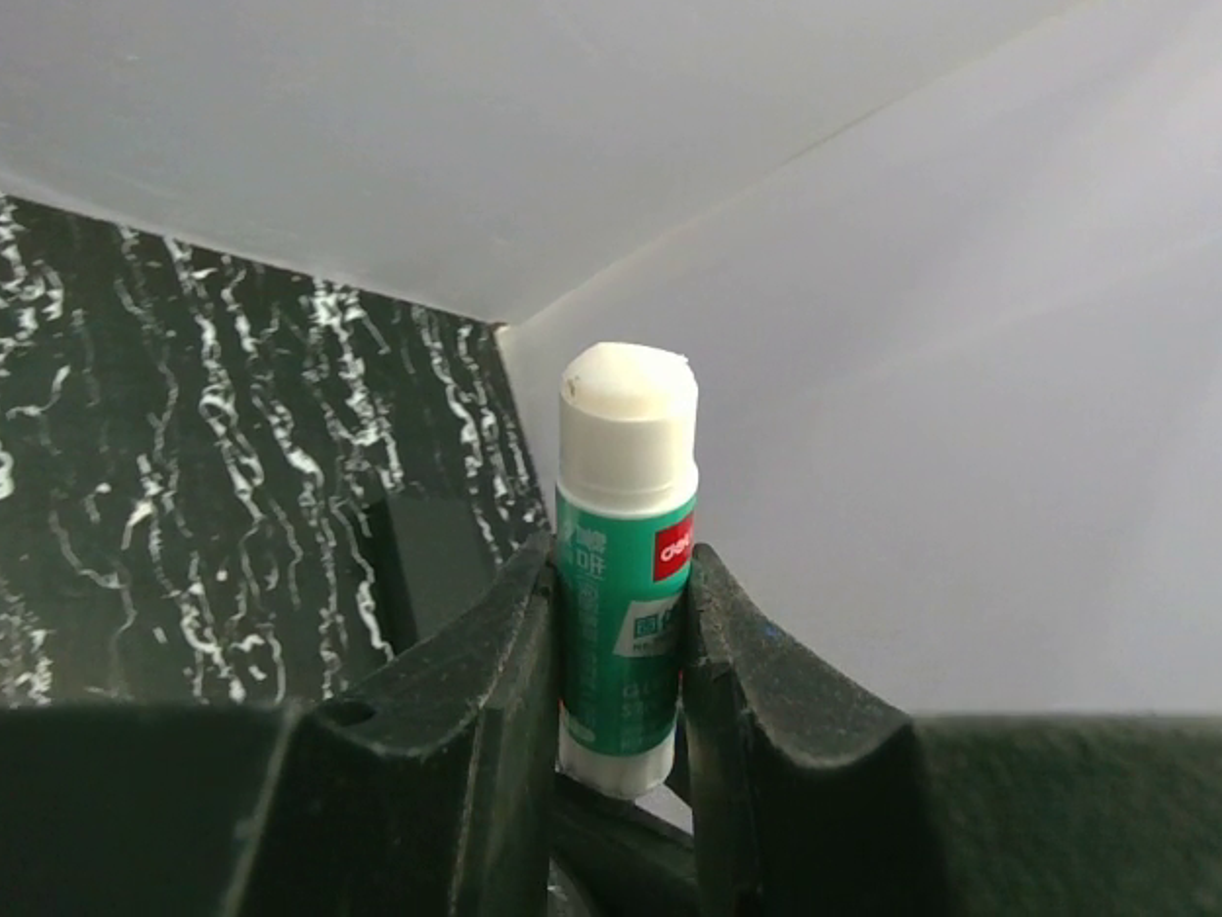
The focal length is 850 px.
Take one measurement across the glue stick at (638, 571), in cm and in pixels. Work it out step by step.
Actual size ≈ 1.8 cm
Edges: (558, 568), (687, 573)
Size in pixels = √((687 − 558)² + (573 − 568)²) = 129 px
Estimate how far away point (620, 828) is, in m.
0.14
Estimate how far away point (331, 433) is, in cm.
69.0
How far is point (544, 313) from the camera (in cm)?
99.2
